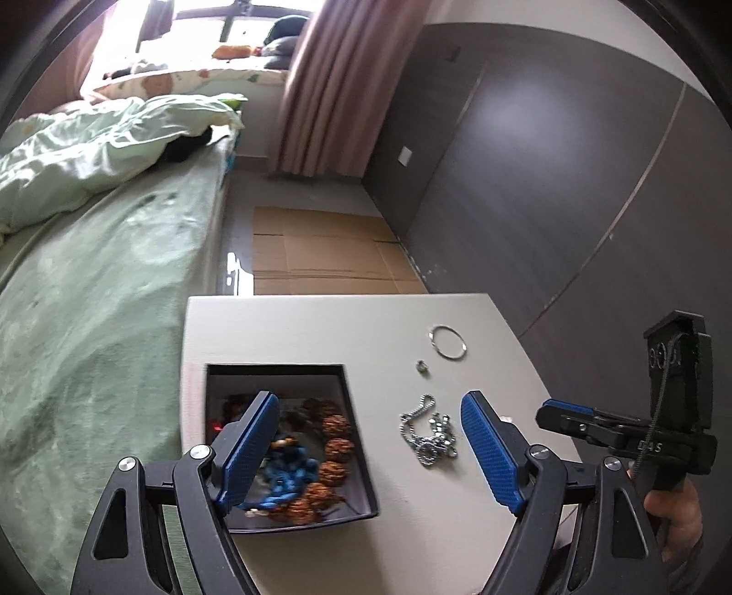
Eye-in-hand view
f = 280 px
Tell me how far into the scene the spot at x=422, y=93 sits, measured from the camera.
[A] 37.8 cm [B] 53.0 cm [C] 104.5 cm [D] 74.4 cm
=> [C]
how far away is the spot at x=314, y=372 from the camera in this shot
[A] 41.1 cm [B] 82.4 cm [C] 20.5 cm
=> [C]
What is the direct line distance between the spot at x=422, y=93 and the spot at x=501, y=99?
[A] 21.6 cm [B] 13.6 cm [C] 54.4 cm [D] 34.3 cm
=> [C]
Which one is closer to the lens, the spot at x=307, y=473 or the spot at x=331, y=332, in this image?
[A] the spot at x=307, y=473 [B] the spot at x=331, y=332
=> [A]
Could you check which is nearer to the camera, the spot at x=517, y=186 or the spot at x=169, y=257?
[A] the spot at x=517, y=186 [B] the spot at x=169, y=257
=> [B]
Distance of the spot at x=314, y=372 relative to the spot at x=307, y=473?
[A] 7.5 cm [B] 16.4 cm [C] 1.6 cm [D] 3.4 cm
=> [A]
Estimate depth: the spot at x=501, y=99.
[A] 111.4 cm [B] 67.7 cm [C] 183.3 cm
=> [B]
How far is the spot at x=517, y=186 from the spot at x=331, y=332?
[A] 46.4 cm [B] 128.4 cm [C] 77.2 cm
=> [C]
